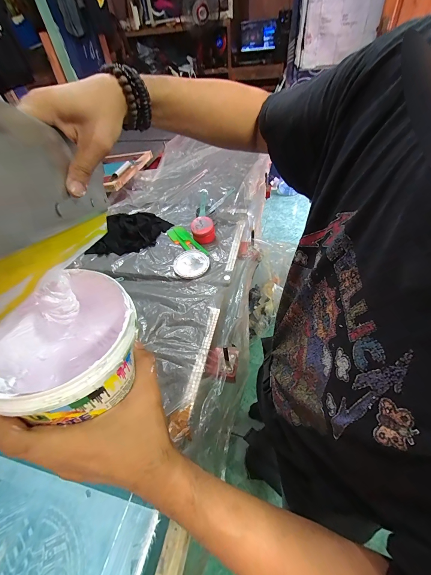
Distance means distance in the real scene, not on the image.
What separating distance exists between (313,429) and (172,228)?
3.264 feet

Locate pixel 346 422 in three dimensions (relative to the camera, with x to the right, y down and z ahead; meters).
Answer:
(0.105, 0.108, 0.205)

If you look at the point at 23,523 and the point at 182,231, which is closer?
the point at 23,523

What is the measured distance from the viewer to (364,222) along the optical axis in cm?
21.3

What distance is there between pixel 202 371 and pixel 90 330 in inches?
16.07

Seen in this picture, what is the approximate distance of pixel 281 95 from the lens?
0.352 meters

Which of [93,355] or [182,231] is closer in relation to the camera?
[93,355]

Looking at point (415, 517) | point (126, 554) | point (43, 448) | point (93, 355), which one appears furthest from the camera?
point (126, 554)

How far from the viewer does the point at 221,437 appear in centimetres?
61.6

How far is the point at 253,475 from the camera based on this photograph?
116.6 cm

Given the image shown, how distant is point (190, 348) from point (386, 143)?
0.605 meters

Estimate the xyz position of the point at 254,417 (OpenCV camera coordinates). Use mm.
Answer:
(208, 698, 1372)

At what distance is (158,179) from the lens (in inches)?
59.74

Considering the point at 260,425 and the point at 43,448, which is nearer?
the point at 43,448

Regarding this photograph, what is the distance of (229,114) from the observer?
390 mm

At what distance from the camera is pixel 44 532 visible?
440 millimetres

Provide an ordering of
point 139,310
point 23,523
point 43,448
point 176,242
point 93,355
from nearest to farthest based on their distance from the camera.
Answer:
point 43,448 → point 93,355 → point 23,523 → point 139,310 → point 176,242

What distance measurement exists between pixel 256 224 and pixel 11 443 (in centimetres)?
103.8

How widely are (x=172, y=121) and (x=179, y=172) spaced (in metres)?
1.316

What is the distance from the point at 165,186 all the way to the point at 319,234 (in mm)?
1324

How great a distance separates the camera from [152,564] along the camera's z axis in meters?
0.387

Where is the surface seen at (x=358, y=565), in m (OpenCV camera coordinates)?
(0.118, 0.229, 0.211)

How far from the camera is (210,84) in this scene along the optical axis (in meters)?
0.352
